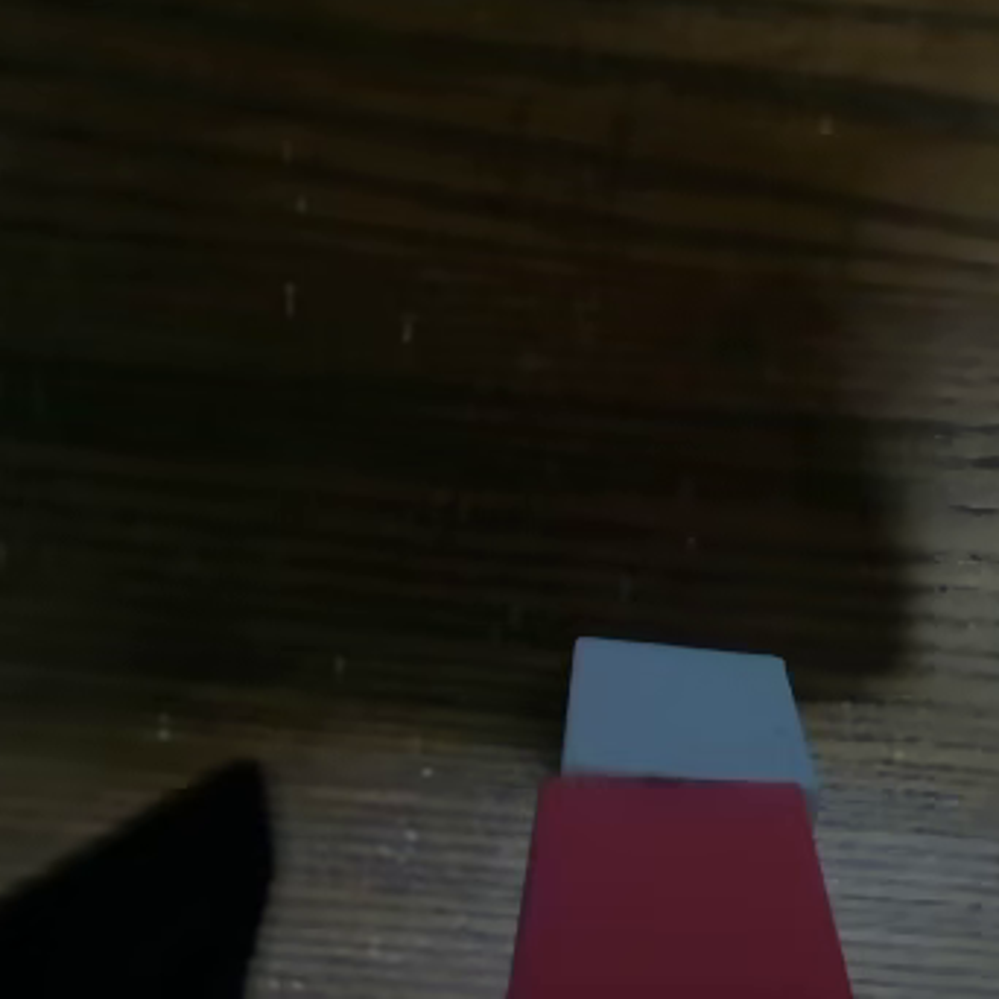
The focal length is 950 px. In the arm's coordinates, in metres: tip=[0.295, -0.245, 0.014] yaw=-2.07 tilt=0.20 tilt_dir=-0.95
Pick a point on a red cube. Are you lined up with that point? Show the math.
Red cube: pixel (682, 889)
Spot straight below the gripper: (630, 708)
Error right in the image ≈ 0.004 m
Error up in the image ≈ 0.006 m (measured parallel to the ground, though from here the point appears below the landing spot)
Image right, in the arm's axes = (cos(yaw), sin(yaw)) = (cos(-2.07), sin(-2.07)) = (-0.479, -0.878)
Image up, in the arm's axes = (-sin(yaw), cos(yaw)) = (0.878, -0.479)
Move = error right × image right + error up × image up = 0.004 × (-0.479, -0.878) + 0.006 × (0.878, -0.479) = (0.003, -0.006) m
Target = tip + move = (0.295, -0.245) + (0.003, -0.006) = (0.298, -0.251) m
Length of the move = √(0.003² + (-0.006)²) = 0.007 m
Lined up (within 0.02 m)? 0.007 < 0.02, so yes
